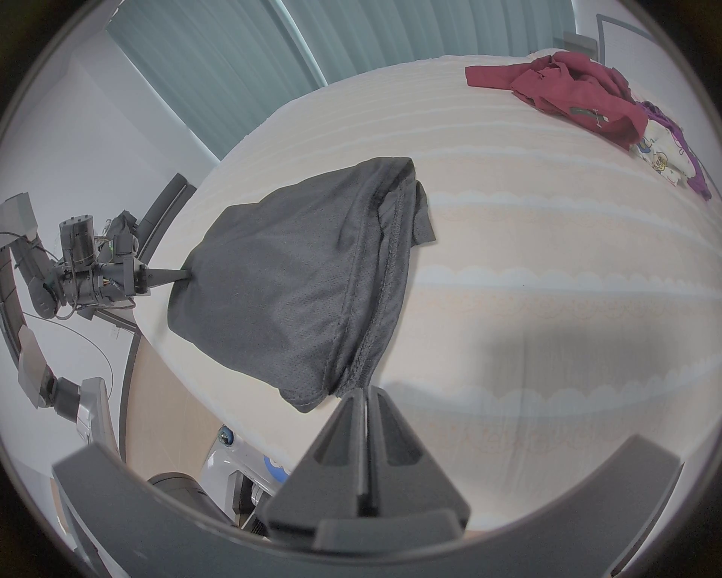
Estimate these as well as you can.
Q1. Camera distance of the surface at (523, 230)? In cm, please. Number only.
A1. 11.4

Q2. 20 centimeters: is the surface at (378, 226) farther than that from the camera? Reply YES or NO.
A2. NO.

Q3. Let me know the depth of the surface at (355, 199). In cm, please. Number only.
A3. 14.4

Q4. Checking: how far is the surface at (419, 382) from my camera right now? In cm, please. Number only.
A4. 10.0

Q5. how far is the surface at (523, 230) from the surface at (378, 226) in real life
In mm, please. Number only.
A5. 109

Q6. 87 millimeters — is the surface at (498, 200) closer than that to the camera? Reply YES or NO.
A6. NO.

